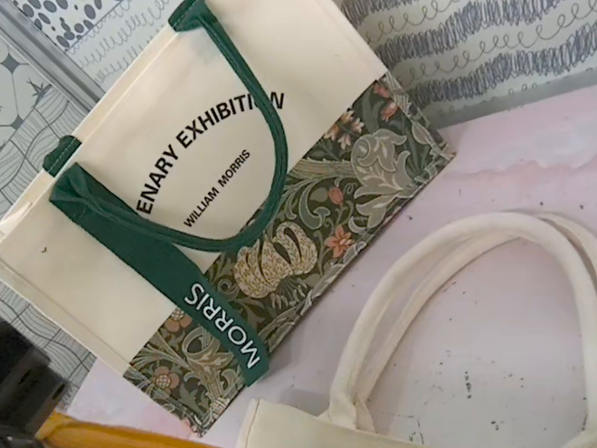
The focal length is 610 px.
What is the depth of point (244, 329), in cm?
54.3
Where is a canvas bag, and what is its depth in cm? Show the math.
Location: (257, 103)
Endpoints: (85, 346), (357, 33)
Apparent span = √((357 − 85)² + (346 − 33)²) = 415 px
Real span ≈ 33.8 cm
Distance = focal length × real span / apparent span = 610 × 33.8 / 415 = 49.7 cm
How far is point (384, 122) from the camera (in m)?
0.536
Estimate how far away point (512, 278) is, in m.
0.429
